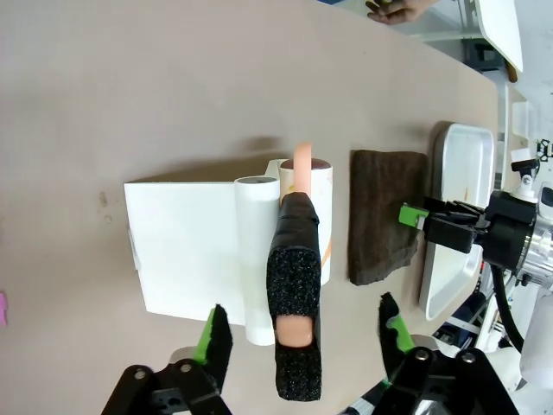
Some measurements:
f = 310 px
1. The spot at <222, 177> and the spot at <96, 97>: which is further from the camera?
spot at <222, 177>
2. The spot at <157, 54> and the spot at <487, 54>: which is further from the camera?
spot at <487, 54>
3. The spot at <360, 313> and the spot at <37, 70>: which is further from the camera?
spot at <360, 313>
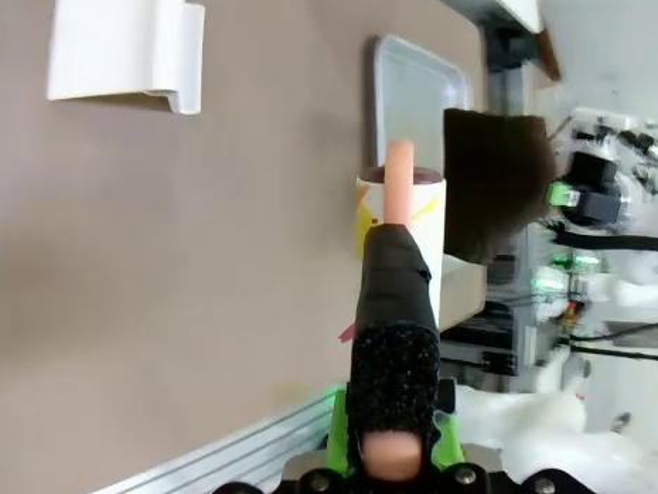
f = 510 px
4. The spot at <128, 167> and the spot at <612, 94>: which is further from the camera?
spot at <612, 94>
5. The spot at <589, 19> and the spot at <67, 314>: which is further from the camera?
spot at <589, 19>
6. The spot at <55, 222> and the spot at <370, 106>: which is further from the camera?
spot at <370, 106>
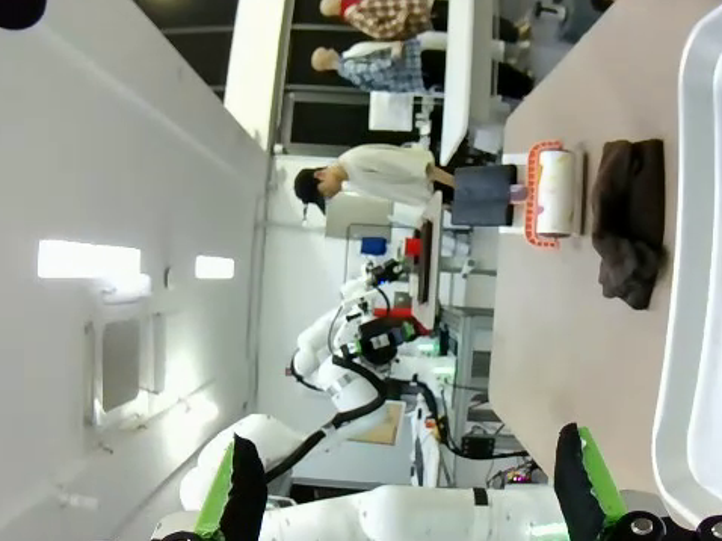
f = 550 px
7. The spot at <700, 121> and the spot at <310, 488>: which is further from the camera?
spot at <310, 488>
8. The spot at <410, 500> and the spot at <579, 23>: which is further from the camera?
spot at <579, 23>
